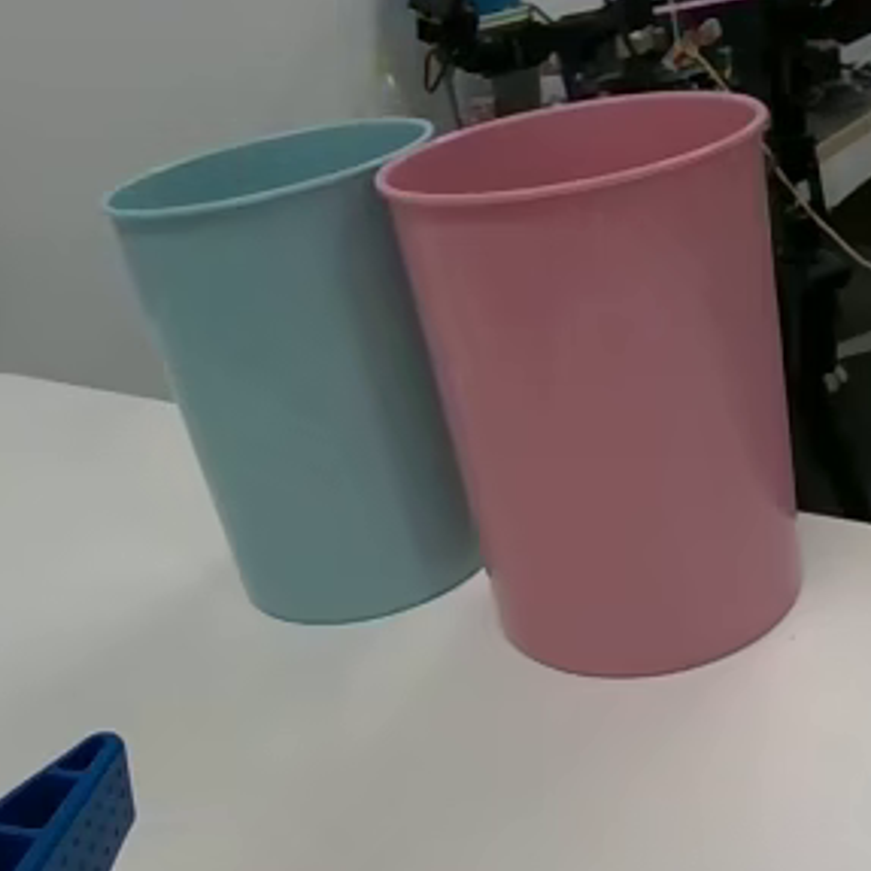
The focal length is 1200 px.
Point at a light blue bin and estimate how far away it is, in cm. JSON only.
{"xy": [286, 326], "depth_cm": 53.5}
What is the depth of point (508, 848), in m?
0.440
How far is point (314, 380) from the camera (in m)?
0.548
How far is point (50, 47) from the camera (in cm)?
162.6
